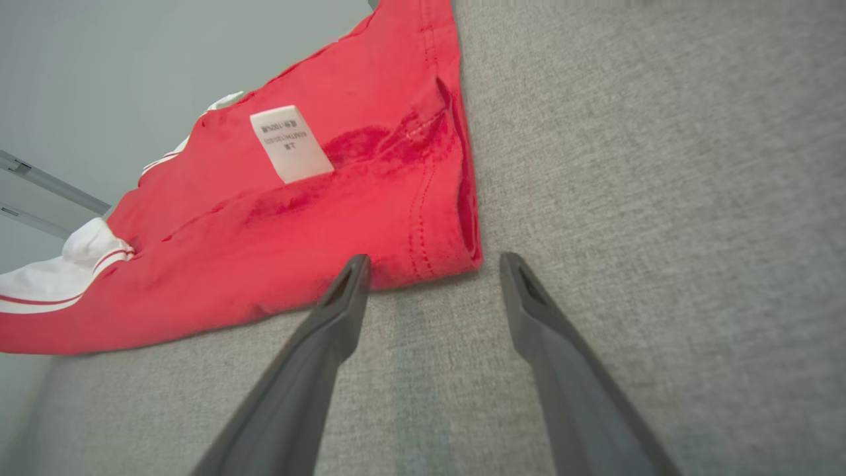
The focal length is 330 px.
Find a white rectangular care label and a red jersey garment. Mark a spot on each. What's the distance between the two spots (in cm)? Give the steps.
White rectangular care label: pixel (291, 141), depth ≈ 13.2 cm
Red jersey garment: pixel (330, 218), depth ≈ 13.6 cm
Difference in the image plane ≈ 3.4 cm
Depth difference = 13.6 - 13.2 = 0.4 cm
Total distance = √(difference in the image plane² + depth difference²) = √(3.4² + 0.4²) = 3.4 cm
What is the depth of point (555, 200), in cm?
10.1
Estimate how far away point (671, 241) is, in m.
0.082
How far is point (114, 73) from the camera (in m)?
0.602
